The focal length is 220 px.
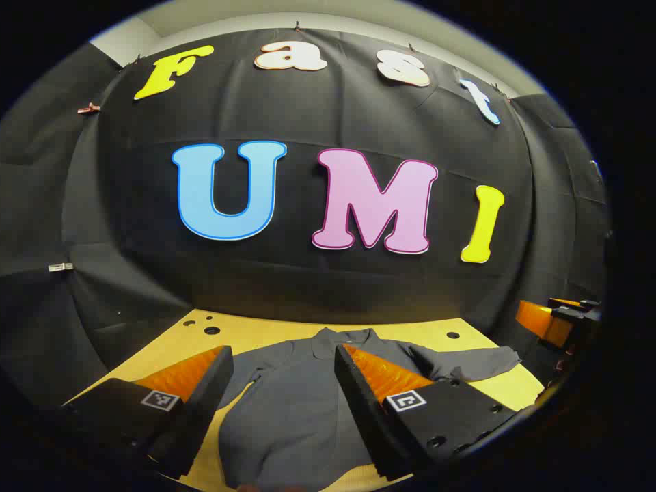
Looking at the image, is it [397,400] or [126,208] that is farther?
[126,208]

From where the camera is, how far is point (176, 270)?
599mm

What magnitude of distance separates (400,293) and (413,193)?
353 mm

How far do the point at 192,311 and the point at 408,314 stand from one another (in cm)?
80.0

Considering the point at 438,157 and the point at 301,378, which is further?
the point at 438,157

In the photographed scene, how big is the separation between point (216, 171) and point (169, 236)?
0.282 meters

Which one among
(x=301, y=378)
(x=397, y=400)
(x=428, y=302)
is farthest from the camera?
(x=428, y=302)

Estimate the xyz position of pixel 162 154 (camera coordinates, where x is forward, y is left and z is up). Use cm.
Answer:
(47.9, 49.1, 33.6)

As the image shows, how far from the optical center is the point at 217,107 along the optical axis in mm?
462

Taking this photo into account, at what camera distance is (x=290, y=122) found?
1.643 feet

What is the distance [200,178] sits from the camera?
1.690ft

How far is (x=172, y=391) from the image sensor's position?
65 millimetres

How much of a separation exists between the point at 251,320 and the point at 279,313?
0.356ft

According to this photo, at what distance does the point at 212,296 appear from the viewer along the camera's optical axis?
2.139 ft

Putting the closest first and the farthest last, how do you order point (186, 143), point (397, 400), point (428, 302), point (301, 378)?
point (397, 400) < point (301, 378) < point (186, 143) < point (428, 302)

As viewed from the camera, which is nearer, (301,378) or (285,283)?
(301,378)

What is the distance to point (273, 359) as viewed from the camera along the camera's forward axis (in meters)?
0.477

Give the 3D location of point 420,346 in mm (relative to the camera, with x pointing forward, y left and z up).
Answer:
(551, -294, -331)

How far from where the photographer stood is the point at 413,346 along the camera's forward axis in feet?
1.833

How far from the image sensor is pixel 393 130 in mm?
521

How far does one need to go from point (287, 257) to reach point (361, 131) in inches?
18.01

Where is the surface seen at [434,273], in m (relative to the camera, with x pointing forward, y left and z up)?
(0.661, -0.359, -0.098)

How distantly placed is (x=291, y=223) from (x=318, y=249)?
0.113m
